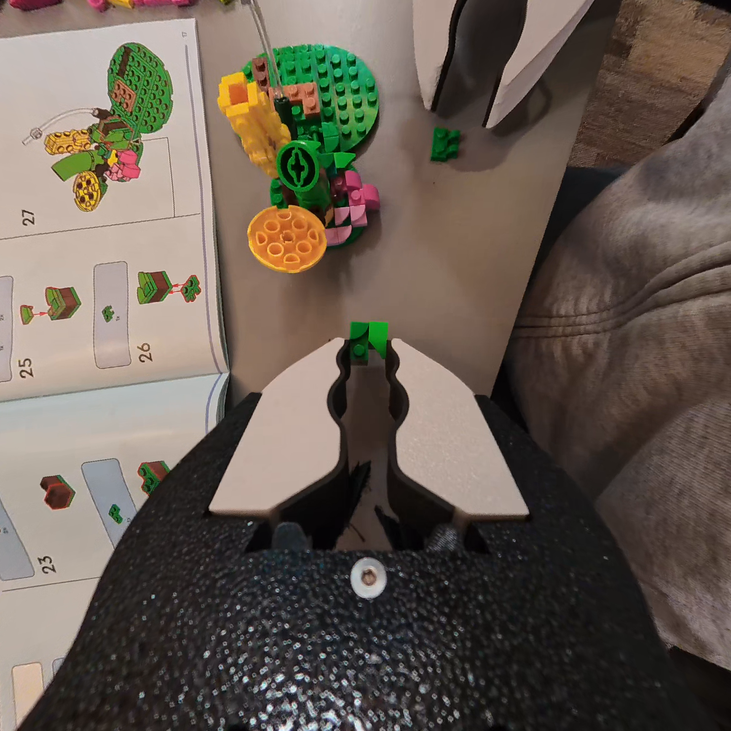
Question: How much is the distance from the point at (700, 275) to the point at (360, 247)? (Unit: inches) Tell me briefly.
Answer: The distance is about 5.6 inches.

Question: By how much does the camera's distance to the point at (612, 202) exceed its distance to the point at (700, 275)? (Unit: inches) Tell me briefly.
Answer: Just about 3.0 inches.

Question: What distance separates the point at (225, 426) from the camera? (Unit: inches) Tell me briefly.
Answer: Depth: 3.2 inches.

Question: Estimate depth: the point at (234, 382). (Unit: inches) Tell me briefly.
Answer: Maybe 6.2 inches.

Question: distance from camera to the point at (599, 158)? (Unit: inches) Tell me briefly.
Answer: Approximately 36.4 inches.

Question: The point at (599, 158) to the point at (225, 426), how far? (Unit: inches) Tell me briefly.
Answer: About 50.9 inches apart.

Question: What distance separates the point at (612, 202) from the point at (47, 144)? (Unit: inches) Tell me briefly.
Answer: Just about 12.9 inches.

